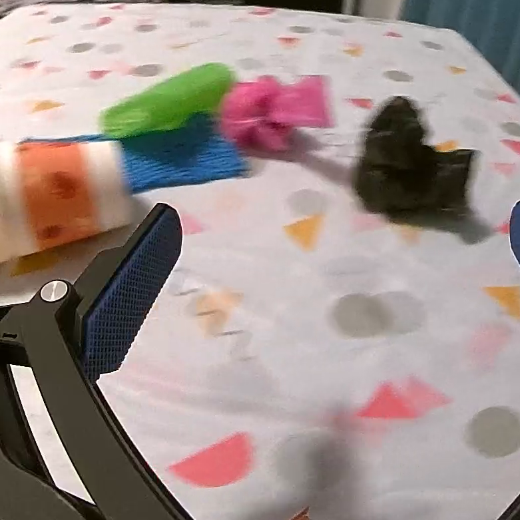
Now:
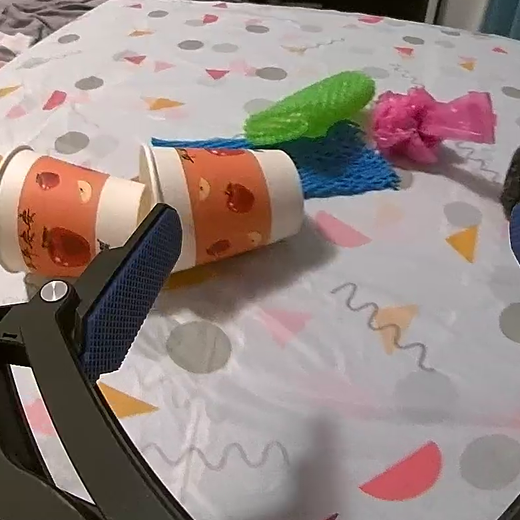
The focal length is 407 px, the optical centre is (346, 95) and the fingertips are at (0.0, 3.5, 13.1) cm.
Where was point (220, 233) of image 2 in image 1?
[49, 219]
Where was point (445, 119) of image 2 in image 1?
[288, 105]
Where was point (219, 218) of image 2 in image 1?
[46, 205]
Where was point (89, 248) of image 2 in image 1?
out of view
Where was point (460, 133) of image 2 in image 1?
[301, 119]
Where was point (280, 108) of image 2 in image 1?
[132, 103]
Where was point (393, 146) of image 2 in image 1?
[241, 134]
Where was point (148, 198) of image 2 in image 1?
out of view
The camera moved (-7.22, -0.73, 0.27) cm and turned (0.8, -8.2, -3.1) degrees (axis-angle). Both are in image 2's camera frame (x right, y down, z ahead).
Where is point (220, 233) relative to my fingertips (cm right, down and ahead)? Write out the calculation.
In image 1: (49, 219)
Lens distortion: too large to triangulate
Estimated depth ≈ 17.9 cm
Right of the camera ≈ -6.0 cm
Down from the camera ≈ 6.6 cm
From the fingertips = (right, down, depth) - fingertips = (-6.0, 6.6, 17.9) - (0.0, 3.5, 13.1) = (-6.0, 3.1, 4.8) cm
Is that point where the fingertips would close? no
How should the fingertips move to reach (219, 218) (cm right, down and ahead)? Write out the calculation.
In image 1: (46, 205)
Lens distortion: too large to triangulate
Estimated depth ≈ 17.8 cm
Right of the camera ≈ -6.0 cm
Down from the camera ≈ 5.8 cm
From the fingertips = (right, down, depth) - fingertips = (-6.0, 5.8, 17.8) - (0.0, 3.5, 13.1) = (-6.0, 2.3, 4.7) cm
Is that point where the fingertips would close? no
